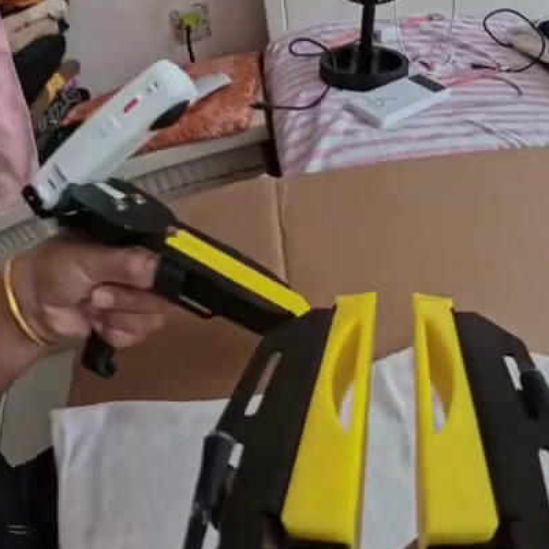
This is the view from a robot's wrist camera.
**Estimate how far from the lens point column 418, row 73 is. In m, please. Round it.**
approx. 0.76 metres

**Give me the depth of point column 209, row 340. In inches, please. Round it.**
approx. 17 inches

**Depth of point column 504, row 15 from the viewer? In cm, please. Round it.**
approx. 85 centimetres

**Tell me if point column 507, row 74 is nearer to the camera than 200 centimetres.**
yes

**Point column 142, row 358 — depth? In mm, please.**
approx. 433 millimetres

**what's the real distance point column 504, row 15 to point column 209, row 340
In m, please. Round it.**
approx. 1.18 metres

